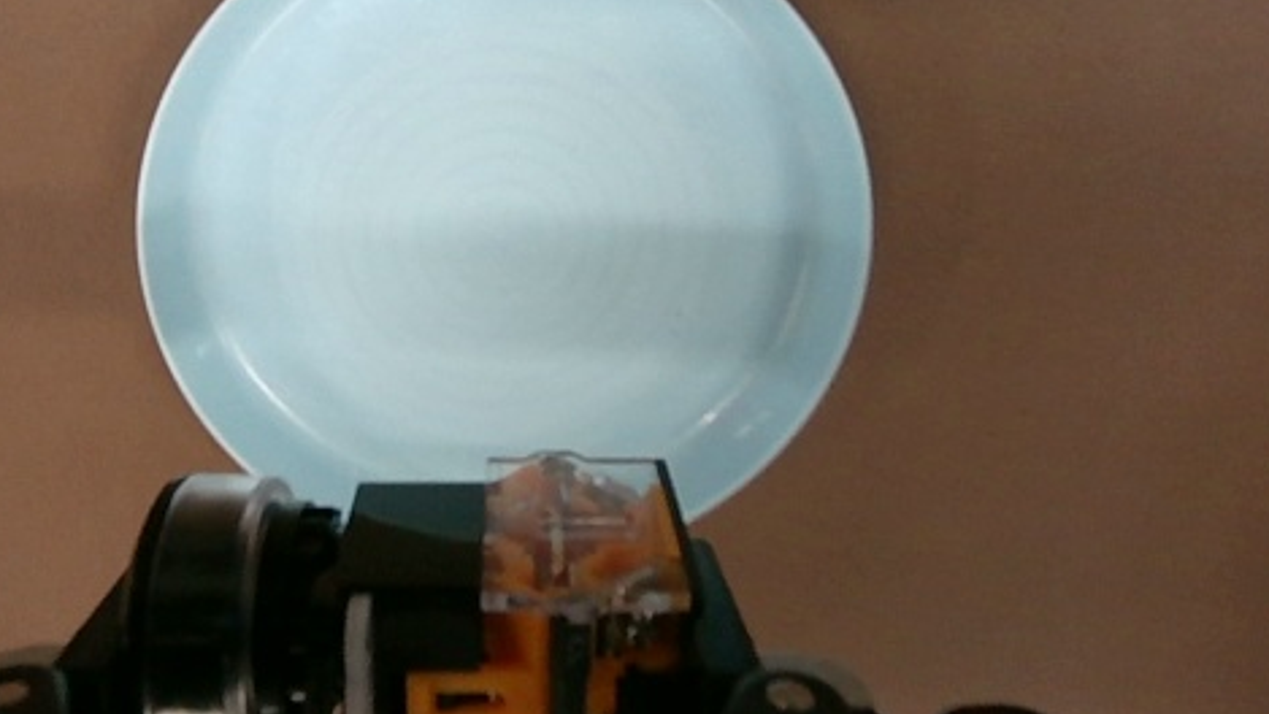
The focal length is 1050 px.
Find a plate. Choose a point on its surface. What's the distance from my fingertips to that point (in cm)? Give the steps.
Where the fingertips would meet: at (427, 616), depth ≈ 16.4 cm
Plate: at (504, 169), depth ≈ 27.2 cm
Forward = object depth − fingertip depth = 27.2 − 16.4 = 10.8 cm
Right of the fingertips ≈ 1.3 cm
Down from the fingertips ≈ -7.5 cm
Straight-line distance = √(forward² + right² + down²) = √(10.8² + 1.3² + (-7.5)²) = 13.2 cm
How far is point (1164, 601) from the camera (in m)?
0.323
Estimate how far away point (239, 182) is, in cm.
27.0
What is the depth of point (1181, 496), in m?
0.311
